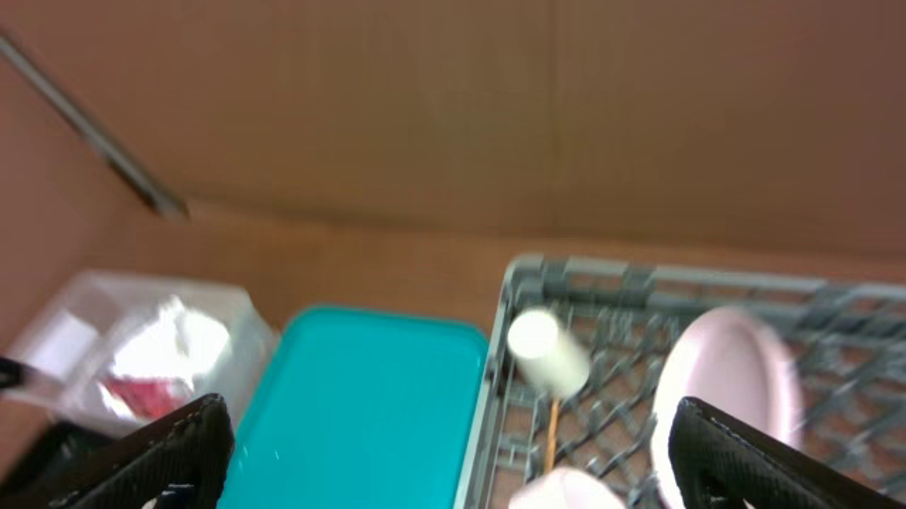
Input: Which of the small cream cup or the pale pink plate is the shorter distance from the camera?
Output: pale pink plate
Input: What width must the gripper clear to close on the small cream cup (inches)? Number only.
Output: 2.8
Input: The small cream cup, length end to end (inches)? Number only.
Output: 4.1
Input: Find the depth of the thin wooden chopstick. [inches] Number only.
Output: 19.7
